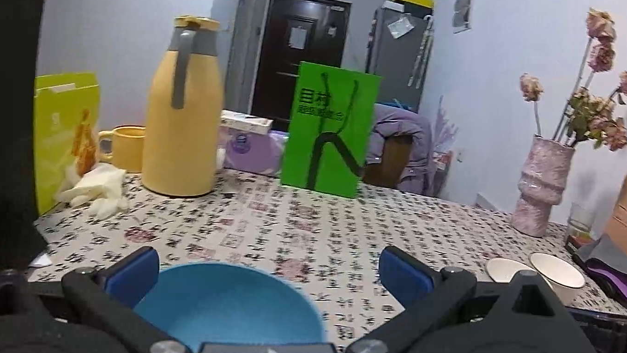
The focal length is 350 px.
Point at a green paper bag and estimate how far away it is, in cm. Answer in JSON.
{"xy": [329, 130], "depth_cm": 73.3}
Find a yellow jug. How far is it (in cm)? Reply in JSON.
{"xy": [184, 116], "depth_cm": 56.1}
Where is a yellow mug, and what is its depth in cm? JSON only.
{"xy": [126, 148], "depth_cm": 66.0}
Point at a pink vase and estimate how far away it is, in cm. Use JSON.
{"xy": [542, 180], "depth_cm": 64.2}
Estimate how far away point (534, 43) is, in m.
1.213
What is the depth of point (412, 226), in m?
0.647
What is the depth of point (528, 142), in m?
1.249
